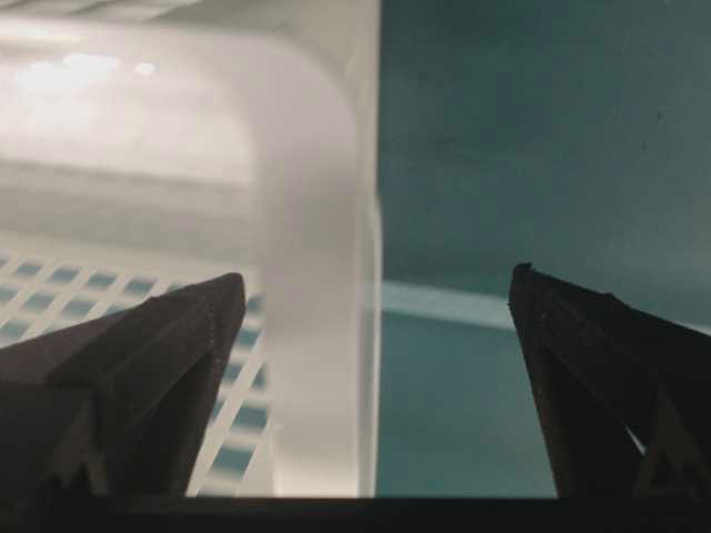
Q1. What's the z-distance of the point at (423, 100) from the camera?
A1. 0.225 m

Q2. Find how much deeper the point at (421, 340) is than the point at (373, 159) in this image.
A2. 0.039 m

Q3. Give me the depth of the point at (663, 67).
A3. 0.201 m

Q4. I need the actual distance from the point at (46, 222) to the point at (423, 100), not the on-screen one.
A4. 0.156 m

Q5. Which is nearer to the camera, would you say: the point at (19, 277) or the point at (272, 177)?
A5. the point at (272, 177)

